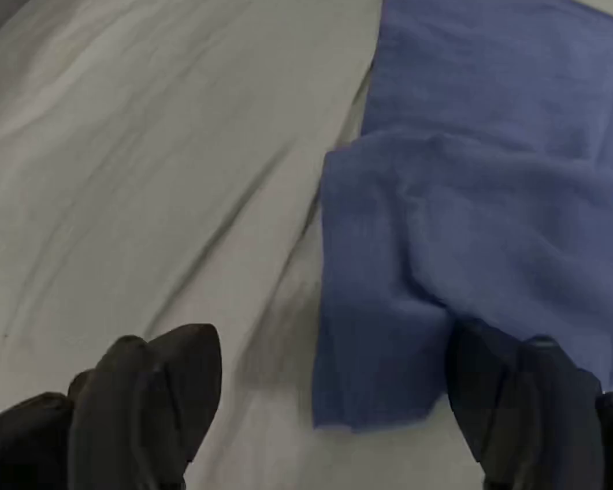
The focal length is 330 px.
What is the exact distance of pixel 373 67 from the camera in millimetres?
175

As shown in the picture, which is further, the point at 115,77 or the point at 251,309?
the point at 115,77

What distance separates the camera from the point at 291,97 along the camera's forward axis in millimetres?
170

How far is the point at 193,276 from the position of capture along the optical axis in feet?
0.460

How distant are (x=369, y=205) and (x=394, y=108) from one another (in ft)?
0.203

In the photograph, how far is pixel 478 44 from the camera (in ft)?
0.589

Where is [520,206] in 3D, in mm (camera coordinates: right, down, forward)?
(106, -16, 141)

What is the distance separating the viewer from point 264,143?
16.0 centimetres

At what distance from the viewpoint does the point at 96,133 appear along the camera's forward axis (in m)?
0.173

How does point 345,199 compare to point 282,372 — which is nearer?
point 282,372

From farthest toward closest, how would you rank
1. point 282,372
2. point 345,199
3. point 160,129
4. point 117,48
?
point 117,48 > point 160,129 > point 345,199 > point 282,372

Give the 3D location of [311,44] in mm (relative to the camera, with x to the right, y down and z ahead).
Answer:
(1, -128, 184)

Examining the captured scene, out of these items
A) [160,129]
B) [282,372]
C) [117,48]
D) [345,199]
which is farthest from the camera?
[117,48]

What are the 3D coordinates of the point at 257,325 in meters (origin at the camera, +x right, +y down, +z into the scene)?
(-0.020, 0.033, 0.132)

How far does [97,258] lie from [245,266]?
0.258 ft

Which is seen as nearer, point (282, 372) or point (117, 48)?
point (282, 372)

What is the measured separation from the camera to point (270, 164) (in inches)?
6.15

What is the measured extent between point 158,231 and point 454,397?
0.471ft

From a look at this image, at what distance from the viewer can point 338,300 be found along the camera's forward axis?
0.432ft

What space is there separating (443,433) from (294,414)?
59 millimetres

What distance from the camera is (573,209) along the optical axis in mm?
136

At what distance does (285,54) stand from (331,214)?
115 mm

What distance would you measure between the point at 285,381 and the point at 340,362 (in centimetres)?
2.3
